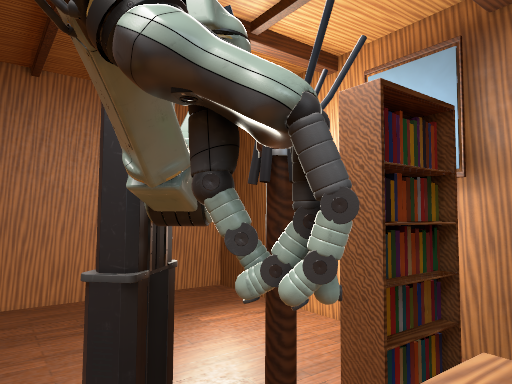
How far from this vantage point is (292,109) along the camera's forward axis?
188 millimetres

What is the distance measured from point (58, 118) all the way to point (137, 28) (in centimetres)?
578.3

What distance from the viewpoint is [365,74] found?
407.2cm

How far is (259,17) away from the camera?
12.042 feet

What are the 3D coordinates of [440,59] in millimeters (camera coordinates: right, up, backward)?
(1713, 1231, -3405)

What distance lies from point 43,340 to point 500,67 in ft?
16.16

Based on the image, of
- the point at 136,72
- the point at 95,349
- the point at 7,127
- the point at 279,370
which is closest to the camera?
the point at 136,72

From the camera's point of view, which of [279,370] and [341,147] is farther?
[341,147]

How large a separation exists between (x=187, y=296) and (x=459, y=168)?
4.15 metres

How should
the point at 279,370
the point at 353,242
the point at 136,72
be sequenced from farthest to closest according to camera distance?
1. the point at 353,242
2. the point at 279,370
3. the point at 136,72

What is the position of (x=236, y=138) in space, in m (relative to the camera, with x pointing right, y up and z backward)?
(-0.013, 0.037, -0.250)

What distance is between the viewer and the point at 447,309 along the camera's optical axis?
2803 mm

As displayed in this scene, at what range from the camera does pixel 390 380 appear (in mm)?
2406

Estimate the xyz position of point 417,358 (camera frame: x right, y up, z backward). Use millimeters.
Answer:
(1148, -1183, -2605)

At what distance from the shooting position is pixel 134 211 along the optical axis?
2.525 feet

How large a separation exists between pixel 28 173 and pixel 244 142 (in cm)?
319.0

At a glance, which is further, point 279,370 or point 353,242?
point 353,242

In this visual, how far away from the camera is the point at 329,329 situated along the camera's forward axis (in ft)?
13.31

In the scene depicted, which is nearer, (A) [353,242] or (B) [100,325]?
(B) [100,325]

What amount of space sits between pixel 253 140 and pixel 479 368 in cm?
530.4

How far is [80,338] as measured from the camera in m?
3.71

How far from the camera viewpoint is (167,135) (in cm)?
37.4

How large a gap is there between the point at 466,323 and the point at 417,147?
67.60 inches
